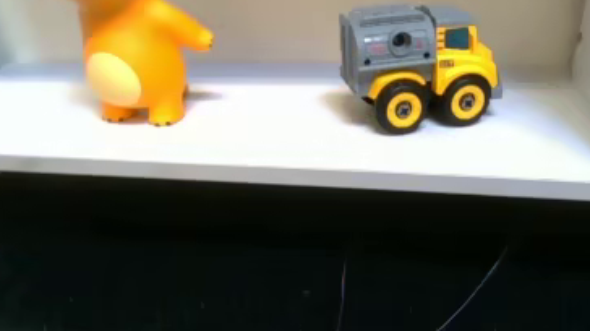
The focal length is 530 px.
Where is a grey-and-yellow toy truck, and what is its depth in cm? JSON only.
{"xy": [414, 52], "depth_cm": 31.3}
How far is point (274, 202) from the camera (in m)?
0.448
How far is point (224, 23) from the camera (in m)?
0.463
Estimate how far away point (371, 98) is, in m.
0.323
